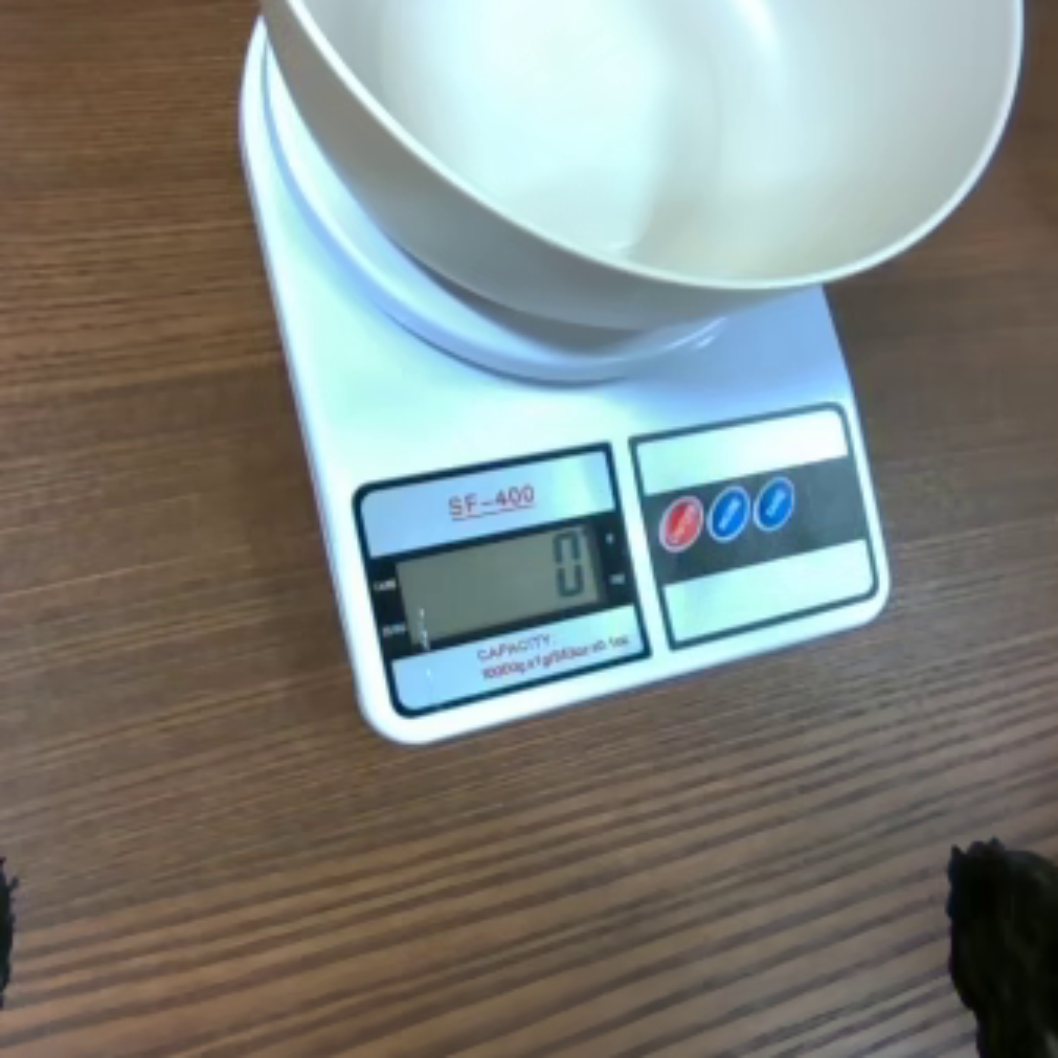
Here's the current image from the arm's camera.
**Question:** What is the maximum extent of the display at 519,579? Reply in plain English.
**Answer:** Estimated 4.9 cm.

